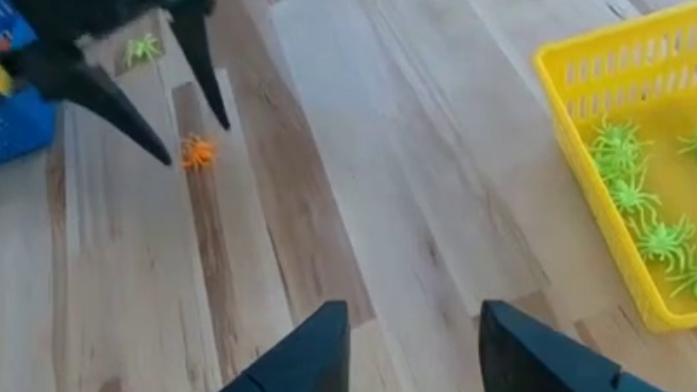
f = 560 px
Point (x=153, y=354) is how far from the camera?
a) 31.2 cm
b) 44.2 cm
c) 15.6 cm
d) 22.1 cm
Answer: a
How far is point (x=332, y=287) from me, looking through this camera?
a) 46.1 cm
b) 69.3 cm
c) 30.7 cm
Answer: c
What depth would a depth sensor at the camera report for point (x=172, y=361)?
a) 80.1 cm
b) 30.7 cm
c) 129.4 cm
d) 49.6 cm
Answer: b
